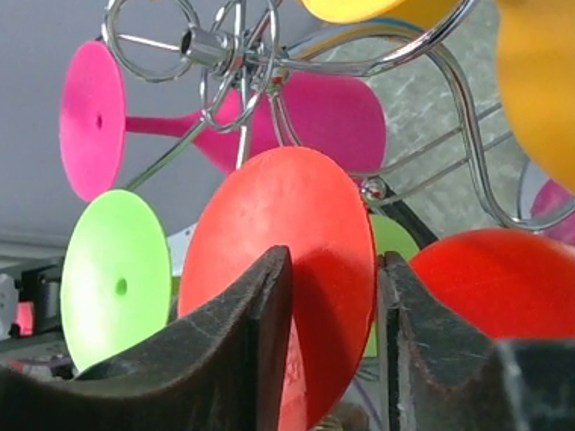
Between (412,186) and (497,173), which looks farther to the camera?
(412,186)

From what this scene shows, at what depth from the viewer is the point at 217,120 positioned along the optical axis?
0.805 feet

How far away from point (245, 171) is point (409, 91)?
1.512 feet

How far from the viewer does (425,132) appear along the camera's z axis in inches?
22.53

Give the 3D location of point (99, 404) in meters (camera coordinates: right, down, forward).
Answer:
(-0.013, 0.014, 0.045)

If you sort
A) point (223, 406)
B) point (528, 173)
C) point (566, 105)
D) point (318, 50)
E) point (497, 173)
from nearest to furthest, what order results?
point (223, 406)
point (566, 105)
point (318, 50)
point (528, 173)
point (497, 173)

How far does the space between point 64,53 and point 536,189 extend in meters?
0.524

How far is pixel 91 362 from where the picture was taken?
0.242m

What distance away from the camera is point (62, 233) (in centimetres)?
82.0

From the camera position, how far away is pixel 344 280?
5.42 inches

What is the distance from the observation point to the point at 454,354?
80 millimetres

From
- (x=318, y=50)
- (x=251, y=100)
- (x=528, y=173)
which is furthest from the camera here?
(x=528, y=173)

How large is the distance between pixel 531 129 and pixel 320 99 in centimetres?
16.2

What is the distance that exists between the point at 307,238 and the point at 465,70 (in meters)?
0.447

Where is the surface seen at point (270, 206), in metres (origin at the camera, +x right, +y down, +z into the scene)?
(-0.004, -0.003, 0.162)

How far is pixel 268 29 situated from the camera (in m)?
0.218

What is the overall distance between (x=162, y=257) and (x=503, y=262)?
0.119 metres

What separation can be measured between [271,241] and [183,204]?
2.424ft

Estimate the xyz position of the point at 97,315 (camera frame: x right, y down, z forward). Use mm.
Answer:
(-74, 39, 246)

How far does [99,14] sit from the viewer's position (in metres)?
0.670

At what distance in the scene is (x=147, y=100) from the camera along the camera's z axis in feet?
2.501

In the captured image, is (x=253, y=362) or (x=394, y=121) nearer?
(x=253, y=362)

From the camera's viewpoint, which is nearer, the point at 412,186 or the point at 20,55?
the point at 412,186
